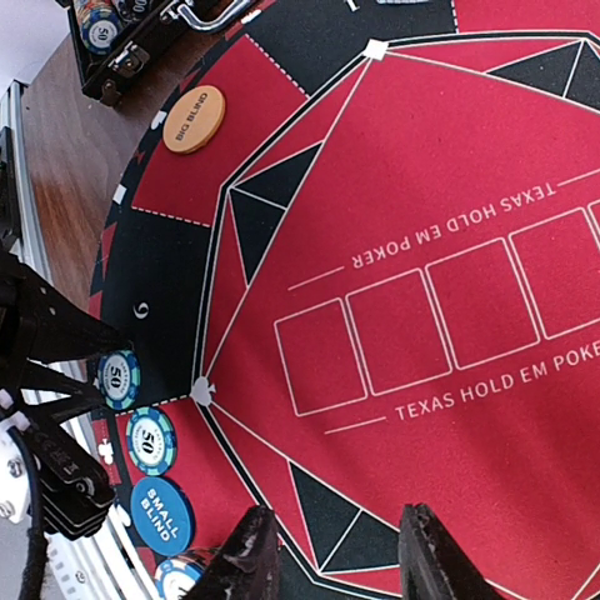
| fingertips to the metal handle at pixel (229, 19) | 7.3 cm left, 16.7 cm up and 24.3 cm forward |
